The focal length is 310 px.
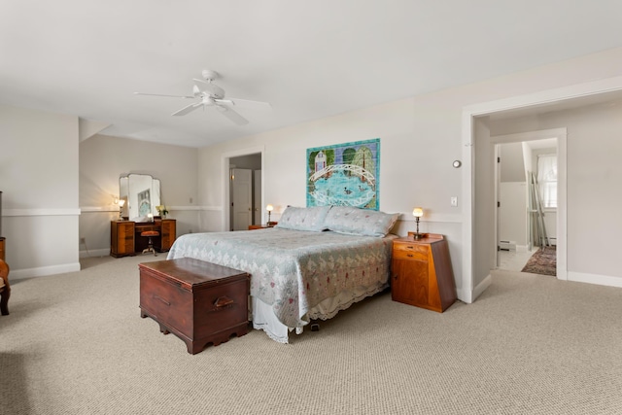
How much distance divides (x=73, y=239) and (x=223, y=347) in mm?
3975

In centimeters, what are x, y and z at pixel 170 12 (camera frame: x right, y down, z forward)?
(-98, -136, 219)

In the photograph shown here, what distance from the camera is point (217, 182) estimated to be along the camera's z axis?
7043 millimetres

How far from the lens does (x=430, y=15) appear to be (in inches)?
88.3

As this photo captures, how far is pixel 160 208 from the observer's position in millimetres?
6812

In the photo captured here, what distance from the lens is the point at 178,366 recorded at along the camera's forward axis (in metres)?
2.07

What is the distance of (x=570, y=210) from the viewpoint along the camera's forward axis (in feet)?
14.1

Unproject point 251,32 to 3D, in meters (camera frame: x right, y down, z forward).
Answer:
(-0.46, -1.36, 2.44)

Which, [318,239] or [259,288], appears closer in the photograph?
[259,288]

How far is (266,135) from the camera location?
5836 mm

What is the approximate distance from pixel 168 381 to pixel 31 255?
410 cm

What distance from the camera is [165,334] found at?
2557 mm

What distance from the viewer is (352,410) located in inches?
64.9

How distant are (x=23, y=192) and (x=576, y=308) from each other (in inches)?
275

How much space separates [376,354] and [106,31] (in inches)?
125

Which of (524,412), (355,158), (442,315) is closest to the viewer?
(524,412)

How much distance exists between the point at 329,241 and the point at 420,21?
6.86ft

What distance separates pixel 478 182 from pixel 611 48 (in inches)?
62.0

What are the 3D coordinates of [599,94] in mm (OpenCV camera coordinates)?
(2618, -1024, 2857)

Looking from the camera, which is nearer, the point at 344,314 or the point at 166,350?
the point at 166,350

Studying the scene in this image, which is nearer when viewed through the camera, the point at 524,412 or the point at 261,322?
the point at 524,412

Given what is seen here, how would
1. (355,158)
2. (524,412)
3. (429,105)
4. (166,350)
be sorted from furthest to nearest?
(355,158), (429,105), (166,350), (524,412)

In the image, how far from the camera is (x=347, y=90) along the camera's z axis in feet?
12.3
